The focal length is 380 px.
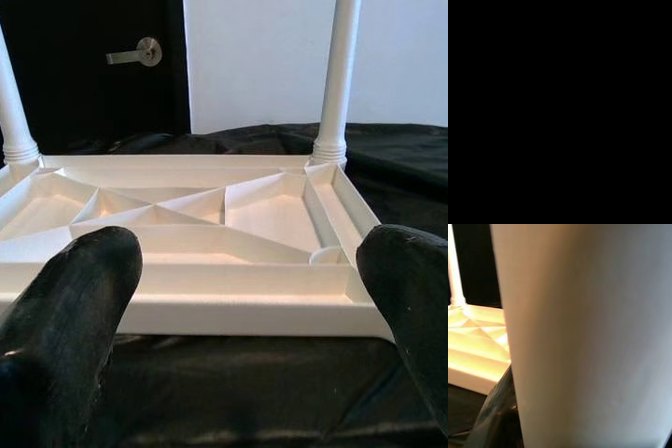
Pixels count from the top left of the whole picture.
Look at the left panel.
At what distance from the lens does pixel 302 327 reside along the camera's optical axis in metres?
0.28

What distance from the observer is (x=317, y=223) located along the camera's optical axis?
410 mm

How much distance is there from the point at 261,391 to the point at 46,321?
0.720ft

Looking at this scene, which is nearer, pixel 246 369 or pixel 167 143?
pixel 246 369

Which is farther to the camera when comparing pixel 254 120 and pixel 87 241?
pixel 254 120

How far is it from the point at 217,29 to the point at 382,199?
0.49 meters

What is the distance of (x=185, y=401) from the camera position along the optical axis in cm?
24.6

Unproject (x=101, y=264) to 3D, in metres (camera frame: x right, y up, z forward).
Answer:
(-0.026, -0.009, 0.081)

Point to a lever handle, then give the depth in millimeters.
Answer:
[135, 52], 748 millimeters

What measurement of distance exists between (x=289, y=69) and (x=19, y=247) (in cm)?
63.5

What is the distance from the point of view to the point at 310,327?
285 mm

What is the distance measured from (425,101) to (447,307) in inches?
34.28

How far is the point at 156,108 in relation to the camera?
0.79m

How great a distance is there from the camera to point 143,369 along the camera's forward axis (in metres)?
0.26

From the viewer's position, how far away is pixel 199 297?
0.29 meters

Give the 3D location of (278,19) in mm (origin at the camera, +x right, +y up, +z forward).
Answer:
(106, 401, 735)

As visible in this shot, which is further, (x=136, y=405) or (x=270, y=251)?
(x=270, y=251)

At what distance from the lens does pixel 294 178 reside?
0.50 m
